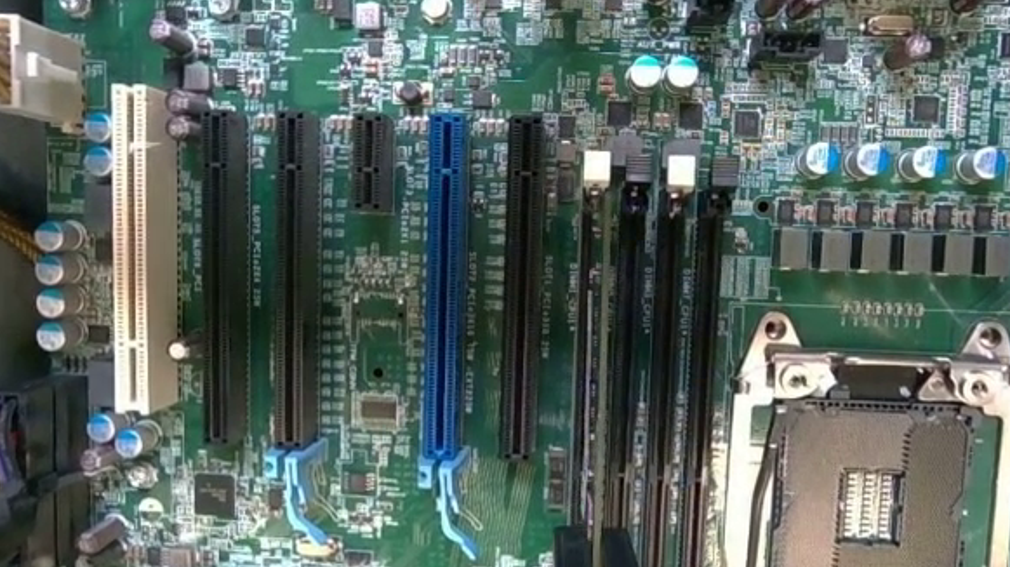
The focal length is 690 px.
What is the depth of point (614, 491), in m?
0.188
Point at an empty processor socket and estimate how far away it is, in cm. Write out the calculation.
Location: (878, 473)
Edges: (776, 504), (958, 510)
Size in pixels = sqrt((958 - 776)^2 + (510 - 504)^2) = 182 px
Actual size: about 4.9 cm
Depth = focal length * actual size / size in pixels = 690 * 4.9 / 182 = 18.6 cm
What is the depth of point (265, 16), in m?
0.186
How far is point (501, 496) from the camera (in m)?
0.192
